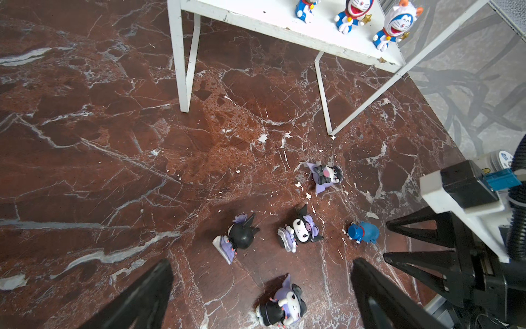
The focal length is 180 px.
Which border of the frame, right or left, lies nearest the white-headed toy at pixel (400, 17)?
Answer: right
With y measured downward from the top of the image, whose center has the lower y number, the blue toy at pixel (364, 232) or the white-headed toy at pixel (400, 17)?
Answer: the white-headed toy
